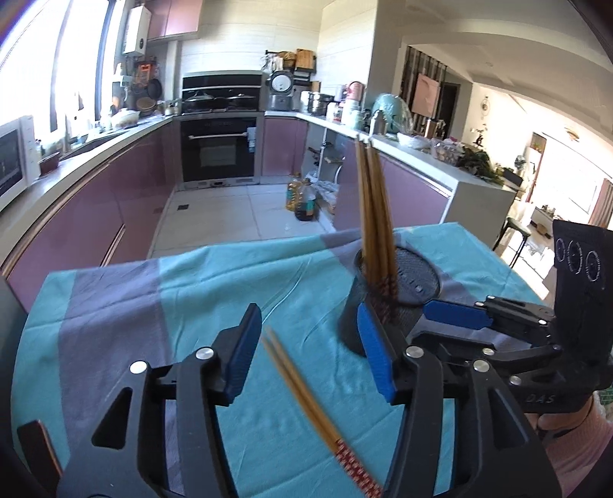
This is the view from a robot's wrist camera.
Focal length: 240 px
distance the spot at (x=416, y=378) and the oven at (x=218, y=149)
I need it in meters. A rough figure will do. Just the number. 2.4
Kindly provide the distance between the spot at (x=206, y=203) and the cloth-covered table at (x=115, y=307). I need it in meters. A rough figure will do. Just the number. 1.9
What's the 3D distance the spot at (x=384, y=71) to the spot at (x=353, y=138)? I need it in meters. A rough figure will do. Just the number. 0.8
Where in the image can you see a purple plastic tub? not visible
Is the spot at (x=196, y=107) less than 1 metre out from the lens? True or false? false
